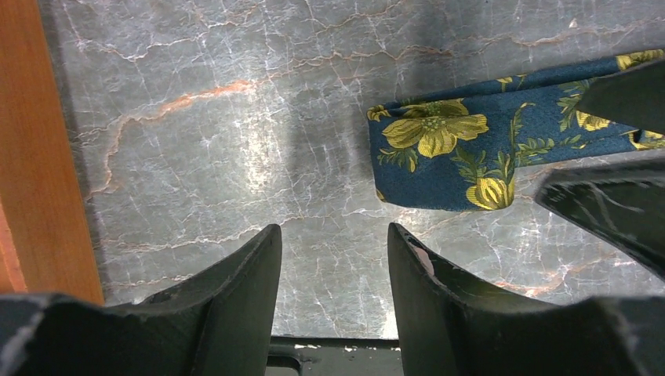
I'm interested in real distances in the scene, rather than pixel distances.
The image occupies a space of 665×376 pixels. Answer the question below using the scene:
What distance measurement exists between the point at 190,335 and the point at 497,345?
4.9cm

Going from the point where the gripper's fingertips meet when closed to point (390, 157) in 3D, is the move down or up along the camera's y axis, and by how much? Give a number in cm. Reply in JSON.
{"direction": "up", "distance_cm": 3.4}

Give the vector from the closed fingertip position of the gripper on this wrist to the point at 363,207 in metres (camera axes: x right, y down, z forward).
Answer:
(0.018, -0.007, 0.061)

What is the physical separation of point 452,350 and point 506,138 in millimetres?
110

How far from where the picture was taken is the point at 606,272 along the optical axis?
0.760ft

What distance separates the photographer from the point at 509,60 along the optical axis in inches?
7.38

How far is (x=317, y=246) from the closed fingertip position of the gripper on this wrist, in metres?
0.071

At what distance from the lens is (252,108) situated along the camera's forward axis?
0.189 metres

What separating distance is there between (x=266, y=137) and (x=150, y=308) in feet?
0.468

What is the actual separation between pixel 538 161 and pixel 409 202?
0.297ft

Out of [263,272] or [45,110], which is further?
[45,110]

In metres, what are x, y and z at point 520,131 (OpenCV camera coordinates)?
(0.100, -0.031, 0.185)

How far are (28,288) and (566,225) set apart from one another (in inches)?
12.10

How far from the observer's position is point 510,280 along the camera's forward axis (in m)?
0.230

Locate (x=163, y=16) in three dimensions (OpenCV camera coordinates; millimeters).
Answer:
(-90, -90, 174)

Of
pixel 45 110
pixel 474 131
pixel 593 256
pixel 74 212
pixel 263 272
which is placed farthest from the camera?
pixel 593 256

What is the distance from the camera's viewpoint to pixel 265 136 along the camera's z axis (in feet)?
0.638

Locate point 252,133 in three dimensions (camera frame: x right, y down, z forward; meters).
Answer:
(-0.049, -0.032, 0.194)

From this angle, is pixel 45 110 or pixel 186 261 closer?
pixel 45 110

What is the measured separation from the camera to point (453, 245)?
220 millimetres

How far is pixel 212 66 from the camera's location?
18.2 cm

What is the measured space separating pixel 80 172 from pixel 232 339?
178mm

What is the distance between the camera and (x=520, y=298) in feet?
0.242

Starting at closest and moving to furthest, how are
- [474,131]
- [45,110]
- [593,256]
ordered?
[474,131] < [45,110] < [593,256]

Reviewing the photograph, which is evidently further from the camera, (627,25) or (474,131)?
(627,25)

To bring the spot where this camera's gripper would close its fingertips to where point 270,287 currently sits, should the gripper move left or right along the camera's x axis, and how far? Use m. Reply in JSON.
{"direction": "left", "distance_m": 0.022}

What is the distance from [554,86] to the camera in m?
0.184
